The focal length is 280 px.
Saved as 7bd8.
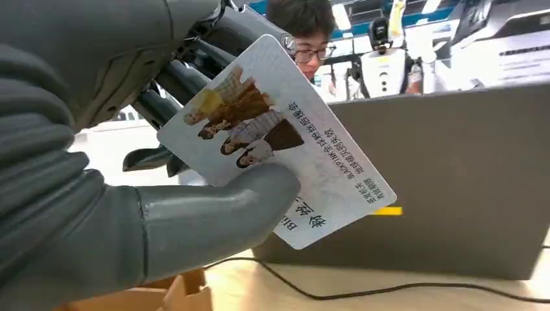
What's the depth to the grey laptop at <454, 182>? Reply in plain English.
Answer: 0.280 m or so.
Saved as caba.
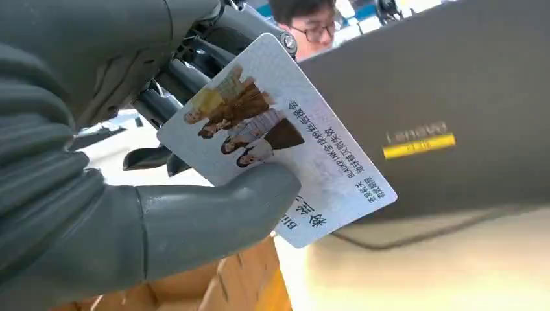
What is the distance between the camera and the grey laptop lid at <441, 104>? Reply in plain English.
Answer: 0.276 m from the camera.
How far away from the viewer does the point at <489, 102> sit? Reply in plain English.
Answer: The depth is 0.265 m.
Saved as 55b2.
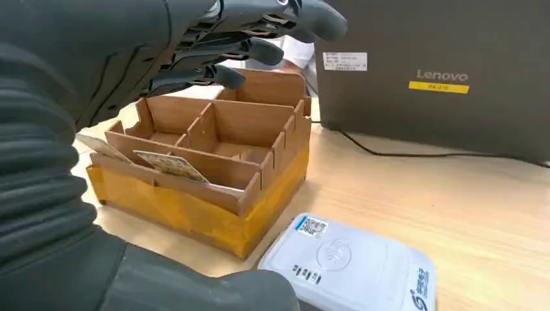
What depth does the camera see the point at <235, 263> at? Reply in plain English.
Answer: 0.250 m.
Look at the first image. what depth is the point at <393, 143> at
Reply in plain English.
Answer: It's 0.277 m away.
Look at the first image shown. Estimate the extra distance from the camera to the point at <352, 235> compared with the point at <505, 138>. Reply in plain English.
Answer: I'd say 0.095 m.
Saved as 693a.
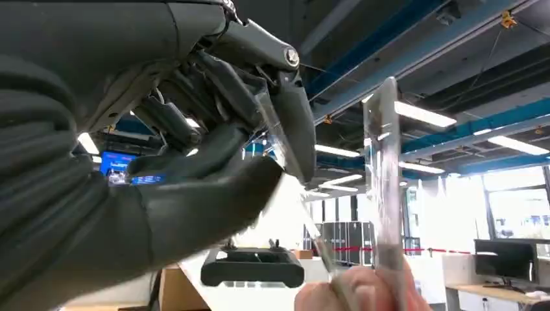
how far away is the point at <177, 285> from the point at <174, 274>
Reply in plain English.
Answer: Somewhere around 0.028 m.
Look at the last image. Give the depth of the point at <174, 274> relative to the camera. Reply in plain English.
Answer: Roughly 0.745 m.
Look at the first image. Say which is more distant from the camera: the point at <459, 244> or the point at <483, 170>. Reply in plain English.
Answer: That's the point at <459, 244>.
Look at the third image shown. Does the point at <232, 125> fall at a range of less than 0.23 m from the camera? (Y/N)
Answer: N.
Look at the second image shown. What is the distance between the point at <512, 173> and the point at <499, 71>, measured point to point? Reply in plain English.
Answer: Best guess: 0.115 m.
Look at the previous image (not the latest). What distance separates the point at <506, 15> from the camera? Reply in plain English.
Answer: Close to 0.303 m.
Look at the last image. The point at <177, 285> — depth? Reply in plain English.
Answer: 0.742 m, roughly.
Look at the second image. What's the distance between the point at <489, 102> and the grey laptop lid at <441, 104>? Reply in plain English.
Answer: Around 0.042 m.
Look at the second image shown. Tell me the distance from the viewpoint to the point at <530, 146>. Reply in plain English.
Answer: Its depth is about 0.275 m.
